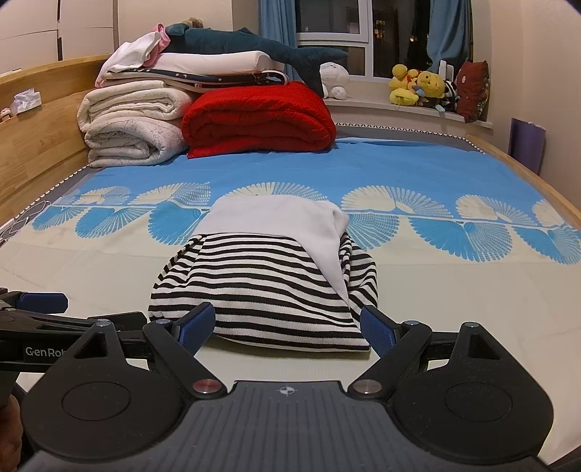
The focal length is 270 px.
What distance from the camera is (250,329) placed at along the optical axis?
0.974 feet

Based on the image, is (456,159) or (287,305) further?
(456,159)

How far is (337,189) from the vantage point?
2.264 ft

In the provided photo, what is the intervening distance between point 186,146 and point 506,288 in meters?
1.17

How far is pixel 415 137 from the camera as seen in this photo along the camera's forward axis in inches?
45.29

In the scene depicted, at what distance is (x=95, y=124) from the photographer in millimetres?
922

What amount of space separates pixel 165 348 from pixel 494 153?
4.708ft

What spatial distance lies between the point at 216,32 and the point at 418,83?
43.46 inches

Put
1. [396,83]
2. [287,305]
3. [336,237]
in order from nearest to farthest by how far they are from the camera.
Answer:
[287,305] → [336,237] → [396,83]

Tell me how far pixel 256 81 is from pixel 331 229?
2.717 feet

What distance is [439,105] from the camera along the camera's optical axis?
4.075 ft

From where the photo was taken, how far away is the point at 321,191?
0.68 meters

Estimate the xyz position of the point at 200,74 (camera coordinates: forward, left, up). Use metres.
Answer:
(0.903, 0.360, 0.683)

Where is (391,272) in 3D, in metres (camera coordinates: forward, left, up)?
(0.422, -0.165, -0.046)

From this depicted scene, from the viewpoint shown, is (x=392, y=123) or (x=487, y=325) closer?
(x=487, y=325)

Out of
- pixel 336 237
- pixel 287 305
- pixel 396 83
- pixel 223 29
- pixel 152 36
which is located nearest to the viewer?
pixel 287 305

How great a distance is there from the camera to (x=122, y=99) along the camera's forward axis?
2.947ft

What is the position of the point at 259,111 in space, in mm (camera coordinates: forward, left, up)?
(866, 105, 462)

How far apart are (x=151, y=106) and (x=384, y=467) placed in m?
1.22

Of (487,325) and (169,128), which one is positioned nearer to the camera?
(487,325)

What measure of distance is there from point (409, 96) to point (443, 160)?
56.3 cm

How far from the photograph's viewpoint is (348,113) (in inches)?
51.06

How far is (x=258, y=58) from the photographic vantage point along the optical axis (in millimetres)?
855
